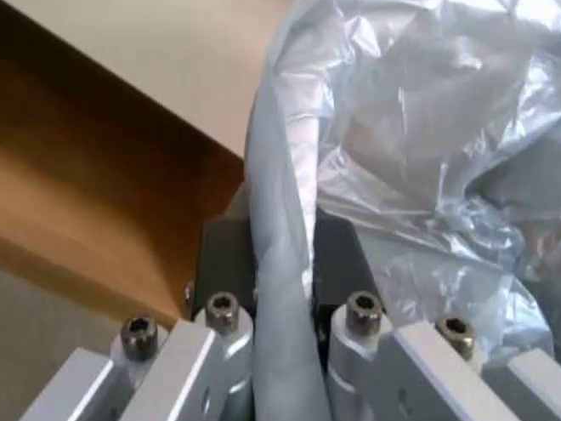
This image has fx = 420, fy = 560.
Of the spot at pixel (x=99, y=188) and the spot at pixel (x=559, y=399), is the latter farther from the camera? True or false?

False.

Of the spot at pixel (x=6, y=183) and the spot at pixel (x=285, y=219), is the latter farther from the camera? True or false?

False.

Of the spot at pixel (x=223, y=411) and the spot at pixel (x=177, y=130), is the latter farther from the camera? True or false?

True.

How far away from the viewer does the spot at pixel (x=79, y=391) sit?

7.5 centimetres.

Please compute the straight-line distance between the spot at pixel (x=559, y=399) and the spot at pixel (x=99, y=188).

51.3 centimetres.

